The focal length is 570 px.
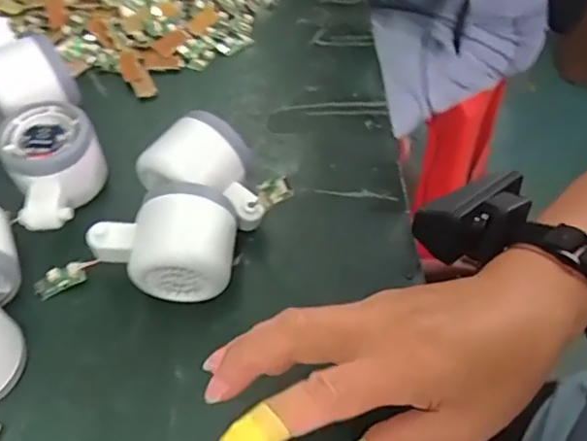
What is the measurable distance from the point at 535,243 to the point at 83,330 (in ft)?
0.864

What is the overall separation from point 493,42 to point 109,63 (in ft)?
1.706

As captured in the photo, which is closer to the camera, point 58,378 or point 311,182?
point 58,378

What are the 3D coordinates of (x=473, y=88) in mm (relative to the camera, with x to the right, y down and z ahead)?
(248, -181, 788)

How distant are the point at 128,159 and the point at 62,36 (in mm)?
151

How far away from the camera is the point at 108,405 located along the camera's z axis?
0.325m

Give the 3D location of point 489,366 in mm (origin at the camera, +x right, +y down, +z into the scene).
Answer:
(86, 64, 251)

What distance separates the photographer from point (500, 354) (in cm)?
25.5

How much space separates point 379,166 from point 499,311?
178 mm

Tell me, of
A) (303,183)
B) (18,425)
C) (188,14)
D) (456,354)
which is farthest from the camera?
(188,14)

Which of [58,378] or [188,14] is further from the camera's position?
[188,14]

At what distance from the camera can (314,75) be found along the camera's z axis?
47.2 cm

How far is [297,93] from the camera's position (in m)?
0.466

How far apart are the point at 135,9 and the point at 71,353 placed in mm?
299

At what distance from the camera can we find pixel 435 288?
28.0 cm

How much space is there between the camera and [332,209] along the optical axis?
0.412 m

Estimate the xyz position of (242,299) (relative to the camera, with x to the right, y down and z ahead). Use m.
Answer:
(-0.033, 0.050, 0.362)

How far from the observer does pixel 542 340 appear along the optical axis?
266 mm

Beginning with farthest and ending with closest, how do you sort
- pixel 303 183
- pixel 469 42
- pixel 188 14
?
1. pixel 469 42
2. pixel 188 14
3. pixel 303 183

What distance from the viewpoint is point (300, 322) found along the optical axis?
0.248 metres

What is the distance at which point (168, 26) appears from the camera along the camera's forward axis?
0.484 meters

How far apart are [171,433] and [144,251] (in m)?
0.103

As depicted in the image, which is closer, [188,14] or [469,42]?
[188,14]
